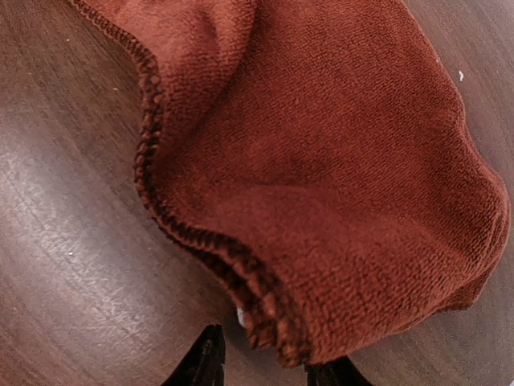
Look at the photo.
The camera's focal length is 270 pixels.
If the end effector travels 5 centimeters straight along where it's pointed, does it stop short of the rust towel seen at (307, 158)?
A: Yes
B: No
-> B
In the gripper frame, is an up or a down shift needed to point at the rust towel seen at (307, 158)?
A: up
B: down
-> A
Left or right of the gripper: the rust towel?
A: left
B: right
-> B
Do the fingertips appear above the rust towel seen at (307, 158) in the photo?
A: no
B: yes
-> A
